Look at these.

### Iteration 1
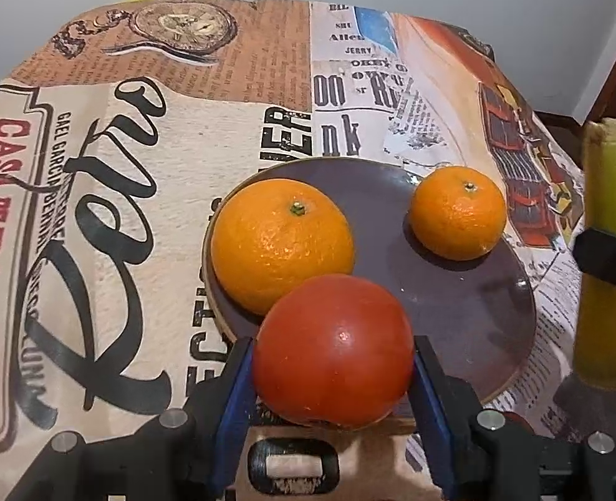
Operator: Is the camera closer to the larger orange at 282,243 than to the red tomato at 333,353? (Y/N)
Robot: N

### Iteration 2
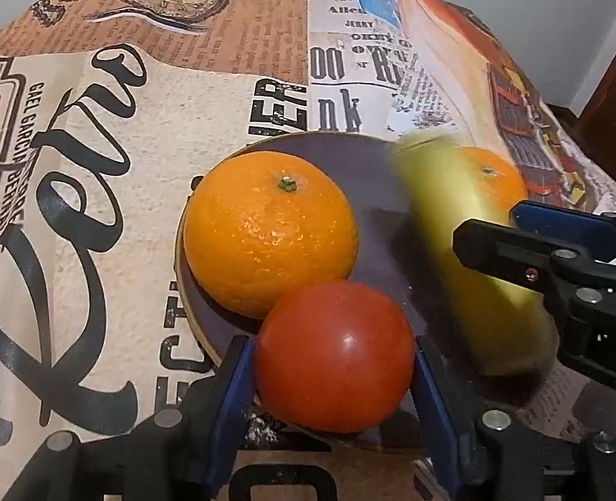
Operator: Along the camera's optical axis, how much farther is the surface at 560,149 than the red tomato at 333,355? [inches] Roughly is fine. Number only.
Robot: 9
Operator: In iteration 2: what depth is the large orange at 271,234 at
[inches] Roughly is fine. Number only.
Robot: 5
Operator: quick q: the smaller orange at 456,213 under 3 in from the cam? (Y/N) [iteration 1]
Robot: N
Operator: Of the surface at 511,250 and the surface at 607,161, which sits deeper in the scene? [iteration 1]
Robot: surface at 511,250
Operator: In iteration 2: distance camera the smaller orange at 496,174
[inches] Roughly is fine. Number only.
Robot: 7
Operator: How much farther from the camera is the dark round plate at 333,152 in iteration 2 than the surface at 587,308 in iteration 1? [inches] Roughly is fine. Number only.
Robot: 4
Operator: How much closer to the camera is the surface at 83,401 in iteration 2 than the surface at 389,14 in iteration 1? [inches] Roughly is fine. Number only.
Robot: 13
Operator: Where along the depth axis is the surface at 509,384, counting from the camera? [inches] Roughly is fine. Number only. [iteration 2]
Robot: 6
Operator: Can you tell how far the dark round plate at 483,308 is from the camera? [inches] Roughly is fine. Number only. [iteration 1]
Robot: 8
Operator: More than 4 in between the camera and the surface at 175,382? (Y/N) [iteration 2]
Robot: Y
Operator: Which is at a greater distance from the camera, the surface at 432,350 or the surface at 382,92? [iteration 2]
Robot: surface at 382,92
